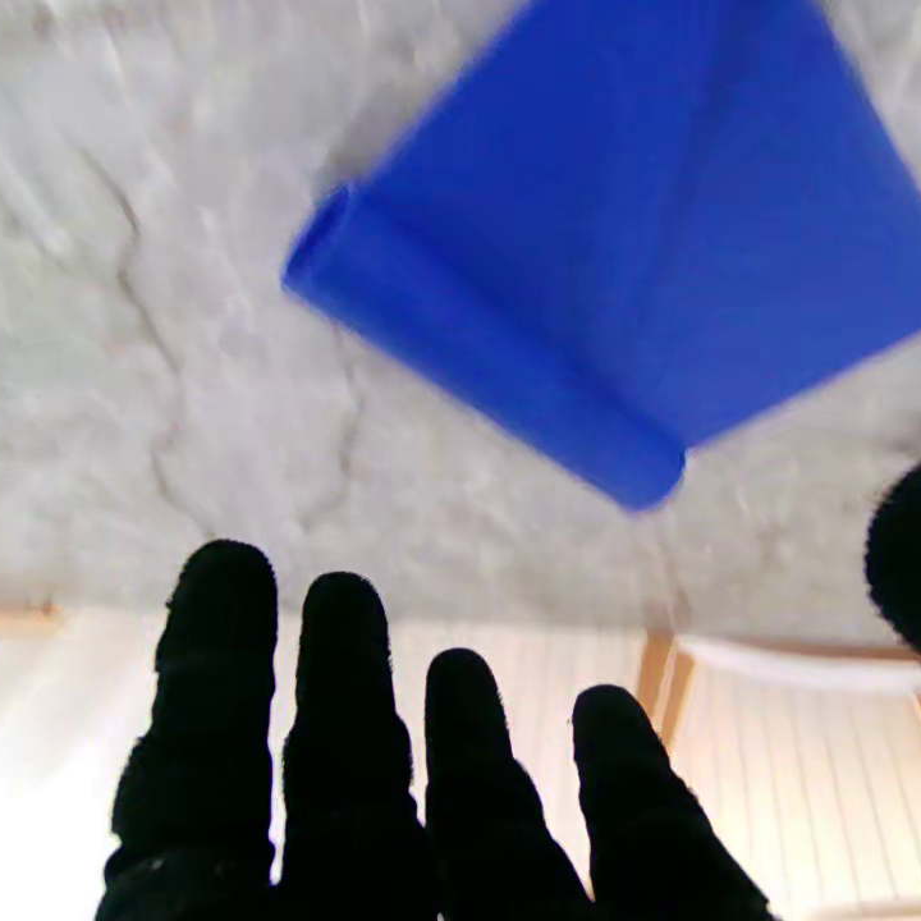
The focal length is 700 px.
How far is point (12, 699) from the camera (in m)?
0.340
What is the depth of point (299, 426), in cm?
22.1
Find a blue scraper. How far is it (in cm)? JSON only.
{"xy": [632, 270], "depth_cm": 14.7}
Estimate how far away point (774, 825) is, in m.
0.297
